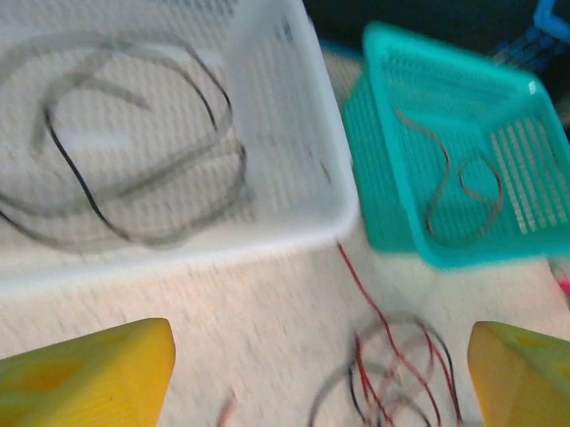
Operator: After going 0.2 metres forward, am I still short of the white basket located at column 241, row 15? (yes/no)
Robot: Yes
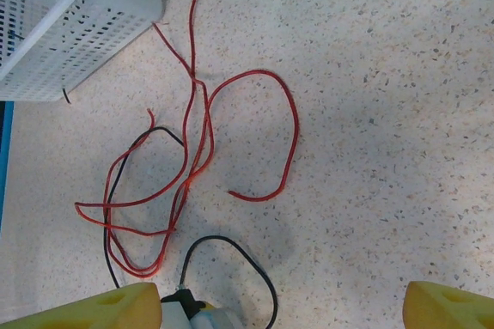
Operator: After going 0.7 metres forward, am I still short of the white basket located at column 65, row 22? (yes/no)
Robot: No
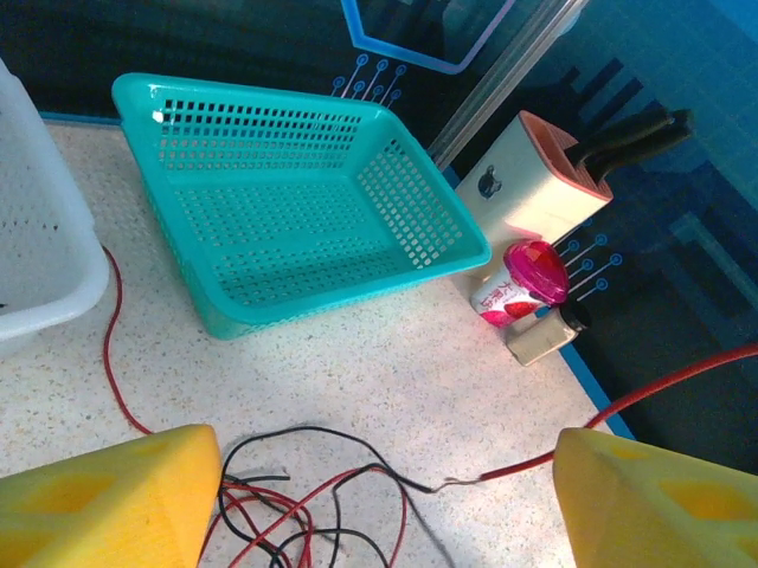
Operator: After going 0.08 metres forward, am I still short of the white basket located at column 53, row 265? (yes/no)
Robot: Yes
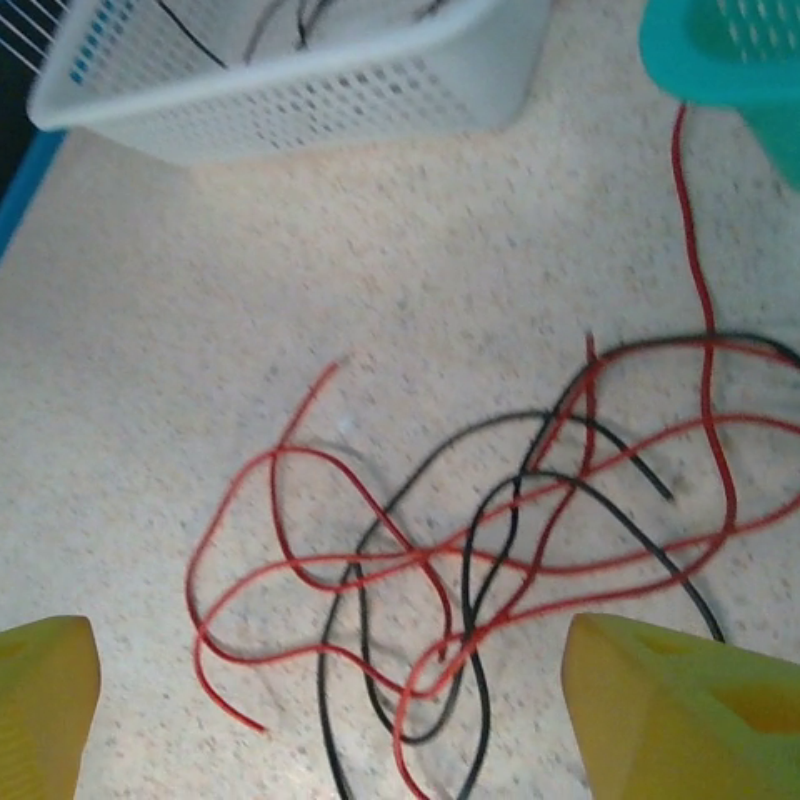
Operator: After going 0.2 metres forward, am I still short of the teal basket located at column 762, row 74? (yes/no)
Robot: No
